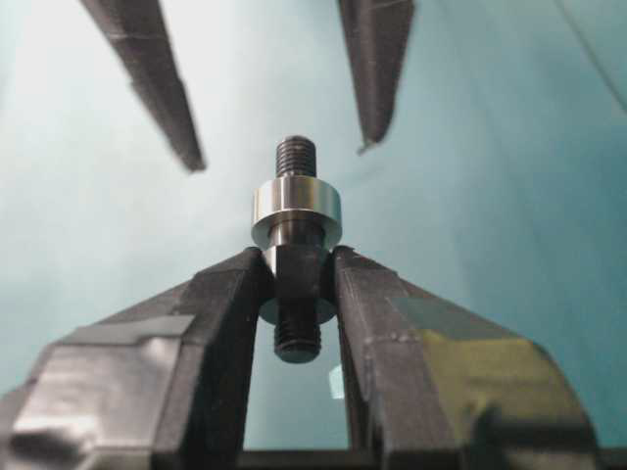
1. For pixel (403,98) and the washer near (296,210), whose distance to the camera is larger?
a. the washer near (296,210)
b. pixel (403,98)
b
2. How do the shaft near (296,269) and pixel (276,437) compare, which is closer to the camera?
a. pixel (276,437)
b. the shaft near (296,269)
b
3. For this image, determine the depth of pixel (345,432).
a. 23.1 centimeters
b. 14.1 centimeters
a
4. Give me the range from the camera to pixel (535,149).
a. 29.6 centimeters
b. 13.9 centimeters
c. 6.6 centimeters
a
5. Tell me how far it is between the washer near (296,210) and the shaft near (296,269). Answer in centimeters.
1.5 centimeters
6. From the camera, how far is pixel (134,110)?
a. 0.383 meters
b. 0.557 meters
a
